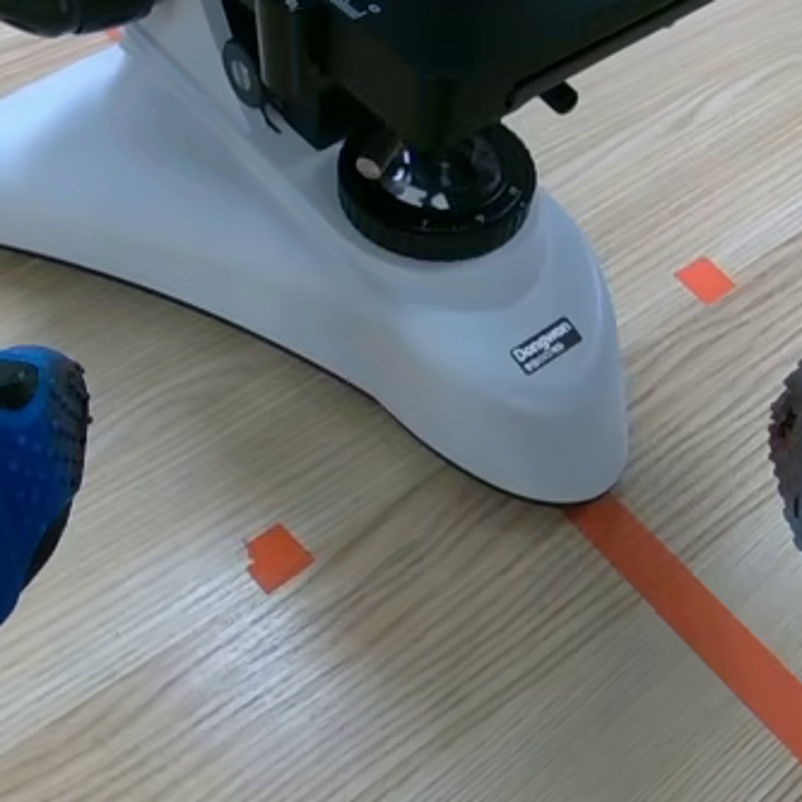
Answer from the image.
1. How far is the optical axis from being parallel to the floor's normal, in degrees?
35°.
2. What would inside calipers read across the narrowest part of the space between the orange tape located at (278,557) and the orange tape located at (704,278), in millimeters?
198 mm.
